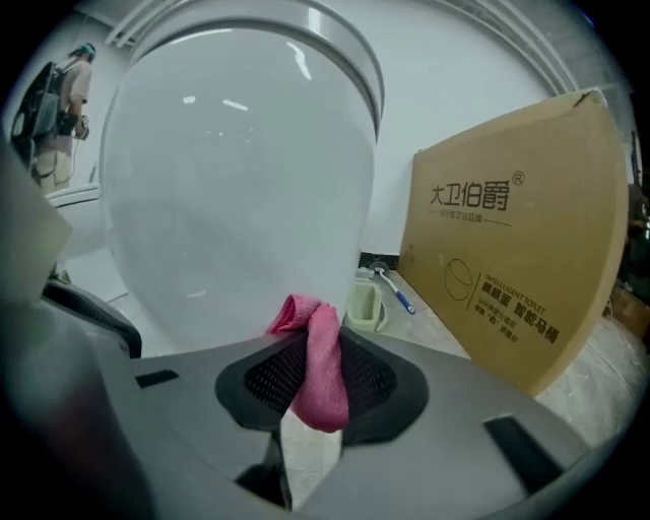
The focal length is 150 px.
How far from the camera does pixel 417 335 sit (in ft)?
1.264

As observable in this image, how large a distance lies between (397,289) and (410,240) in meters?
0.259

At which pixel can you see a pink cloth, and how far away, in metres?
[321,367], 0.090 metres

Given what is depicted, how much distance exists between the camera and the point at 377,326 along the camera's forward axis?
407 millimetres

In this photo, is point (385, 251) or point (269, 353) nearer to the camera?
point (269, 353)

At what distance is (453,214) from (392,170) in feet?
1.350

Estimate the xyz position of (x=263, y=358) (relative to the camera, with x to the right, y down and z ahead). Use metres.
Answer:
(-0.029, 0.047, 0.062)

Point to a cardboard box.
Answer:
(518, 235)

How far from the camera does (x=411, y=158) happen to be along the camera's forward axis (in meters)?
0.647

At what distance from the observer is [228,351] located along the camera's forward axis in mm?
61

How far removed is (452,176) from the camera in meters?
0.387

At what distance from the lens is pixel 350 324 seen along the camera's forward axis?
0.385 metres

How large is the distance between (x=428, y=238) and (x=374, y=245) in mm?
290

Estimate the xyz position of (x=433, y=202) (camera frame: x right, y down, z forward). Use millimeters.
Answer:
(417, -211, 507)

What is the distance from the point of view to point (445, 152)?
0.404 metres

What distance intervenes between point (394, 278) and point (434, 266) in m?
0.245

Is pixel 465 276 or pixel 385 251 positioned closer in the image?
pixel 465 276

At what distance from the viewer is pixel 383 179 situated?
692mm
